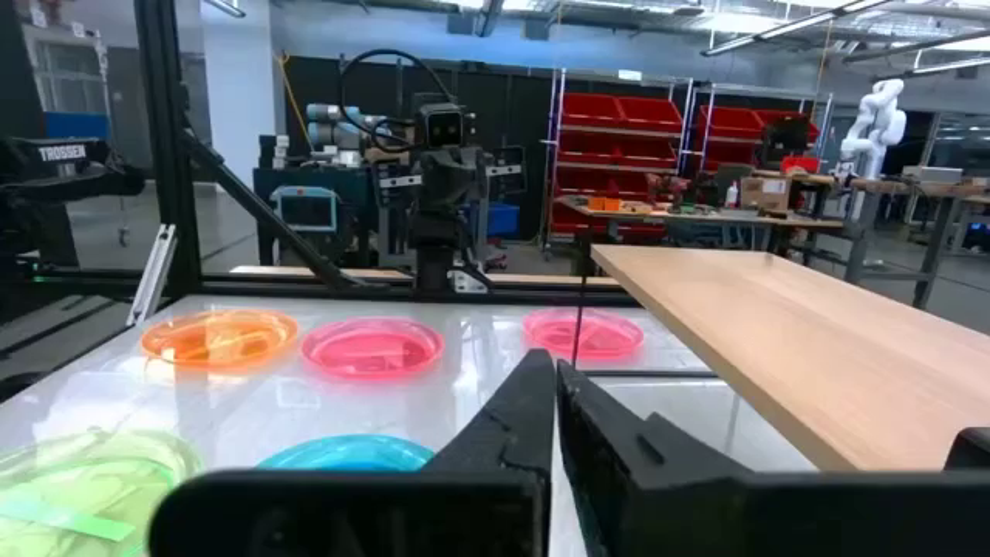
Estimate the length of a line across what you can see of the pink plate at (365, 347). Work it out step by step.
Physical size ~ 15.4 cm
Edge pixels: (302, 348), (443, 348)
Size in the image = 443 - 302 = 141 px
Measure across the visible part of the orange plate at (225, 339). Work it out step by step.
Physical size ~ 16.1 cm
Edge pixels: (143, 338), (294, 338)
Size in the image = 294 - 143 = 151 px
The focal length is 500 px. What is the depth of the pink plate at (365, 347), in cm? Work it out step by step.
Depth = focal length * physical size / size in the image = 500 * 15.4 / 141 = 54.6 cm
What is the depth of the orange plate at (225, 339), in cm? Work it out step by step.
Depth = focal length * physical size / size in the image = 500 * 16.1 / 151 = 53.3 cm
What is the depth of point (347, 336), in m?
0.584
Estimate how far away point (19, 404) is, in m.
0.420
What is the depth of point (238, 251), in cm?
352.4
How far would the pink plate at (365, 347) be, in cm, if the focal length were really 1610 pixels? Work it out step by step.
Depth = focal length * physical size / size in the image = 1610 * 15.4 / 141 = 175.8 cm
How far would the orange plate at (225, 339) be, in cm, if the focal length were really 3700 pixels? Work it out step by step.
Depth = focal length * physical size / size in the image = 3700 * 16.1 / 151 = 394.5 cm
